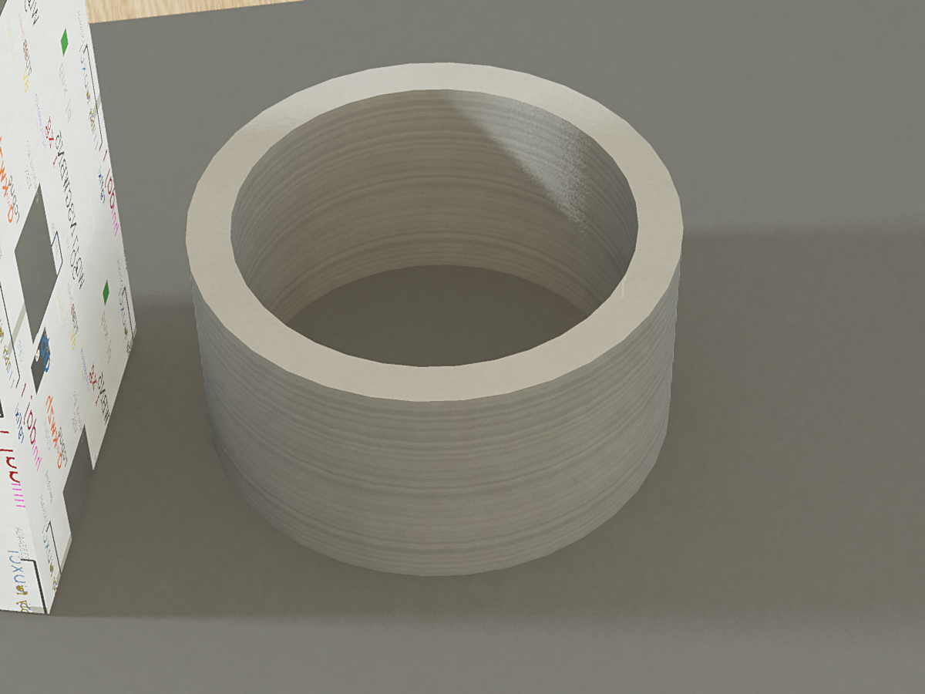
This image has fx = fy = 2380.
[request] Looking at this photo, is pixel (599, 427) or pixel (511, 65) farther from where the picture was taken?
[reply] Pixel (511, 65)
[request] Estimate how far from the lens pixel (656, 398) is. Round it.
[reply] 45 cm
[request] Tell me how far into the scene pixel (540, 552) sits, measured from the camera. Round it.
[reply] 45 cm
[request] Pixel (48, 287) — depth? Round it.
[reply] 42 cm
